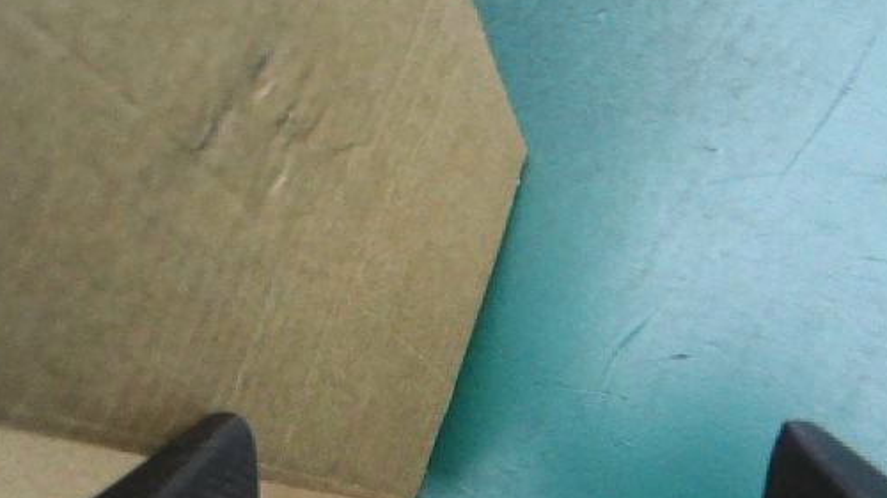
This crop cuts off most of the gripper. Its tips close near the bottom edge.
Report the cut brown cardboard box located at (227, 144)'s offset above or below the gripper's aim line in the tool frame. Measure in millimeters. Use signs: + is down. -47
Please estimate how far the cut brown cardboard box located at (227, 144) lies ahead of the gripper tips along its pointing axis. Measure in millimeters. 5
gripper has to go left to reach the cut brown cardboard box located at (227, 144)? yes
